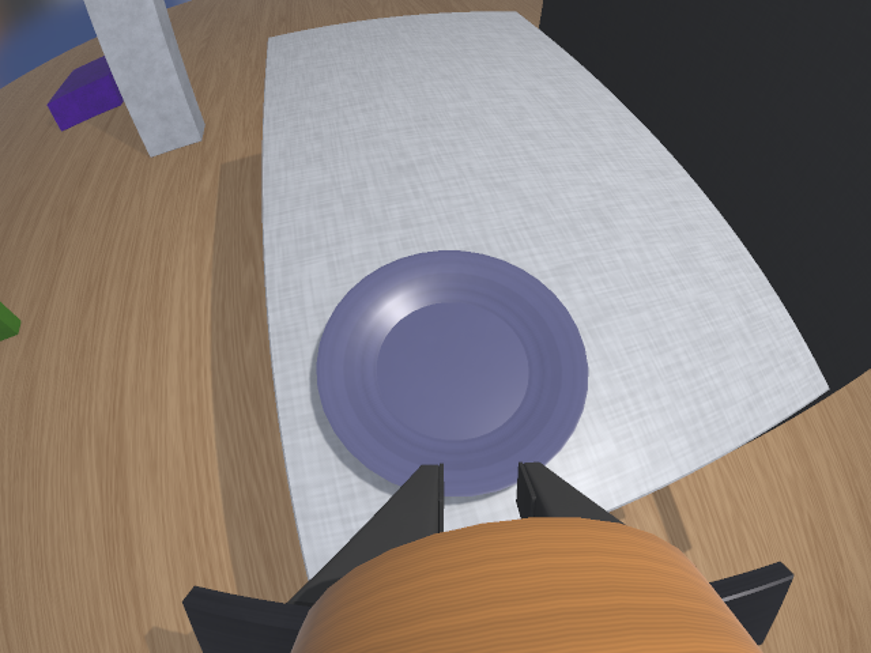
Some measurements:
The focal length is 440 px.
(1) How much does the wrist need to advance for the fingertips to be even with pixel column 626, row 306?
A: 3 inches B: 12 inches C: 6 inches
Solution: B
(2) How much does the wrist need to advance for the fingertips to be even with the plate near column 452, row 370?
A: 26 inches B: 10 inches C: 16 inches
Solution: B
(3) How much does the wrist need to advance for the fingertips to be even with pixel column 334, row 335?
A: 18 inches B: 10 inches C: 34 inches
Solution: B
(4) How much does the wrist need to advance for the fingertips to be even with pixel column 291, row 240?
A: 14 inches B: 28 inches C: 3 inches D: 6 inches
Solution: A
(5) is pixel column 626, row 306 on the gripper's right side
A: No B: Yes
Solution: B
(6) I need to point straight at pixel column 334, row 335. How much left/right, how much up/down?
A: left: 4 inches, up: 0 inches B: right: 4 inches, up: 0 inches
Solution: A
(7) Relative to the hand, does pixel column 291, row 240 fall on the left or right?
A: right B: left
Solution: B
